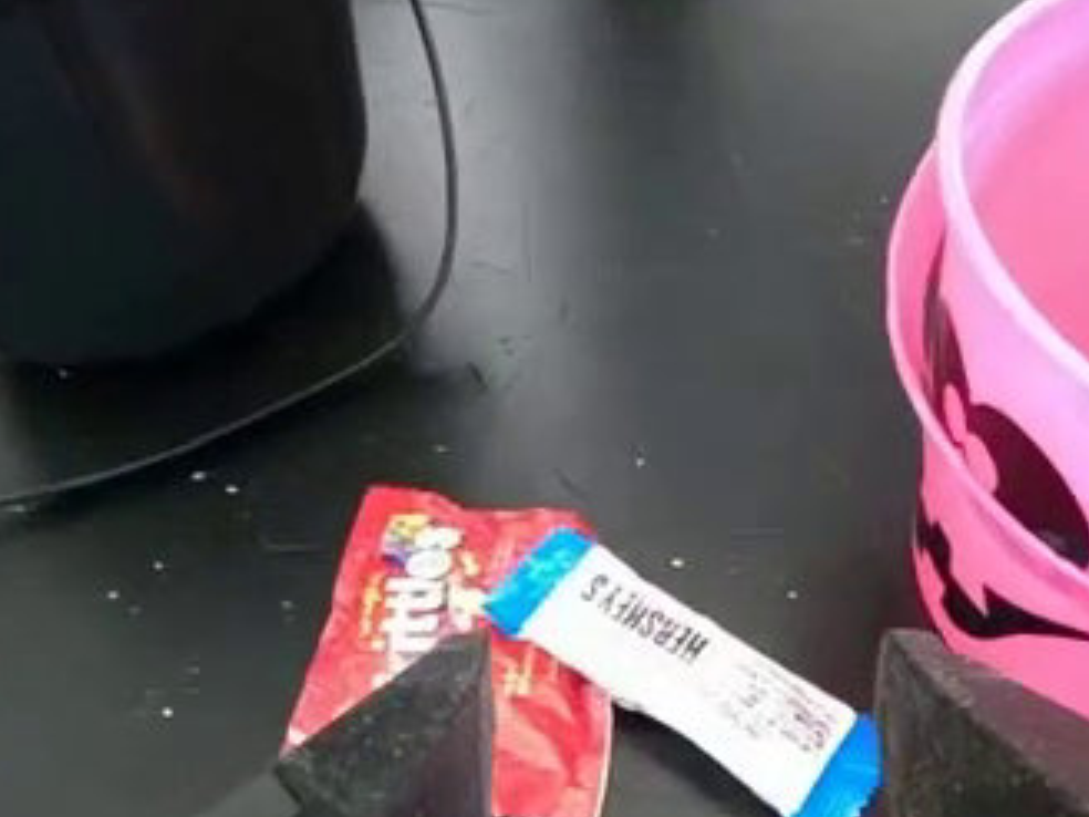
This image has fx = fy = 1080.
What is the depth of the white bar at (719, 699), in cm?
24.3
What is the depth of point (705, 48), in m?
0.40
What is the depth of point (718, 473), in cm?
28.9
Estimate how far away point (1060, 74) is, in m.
0.22
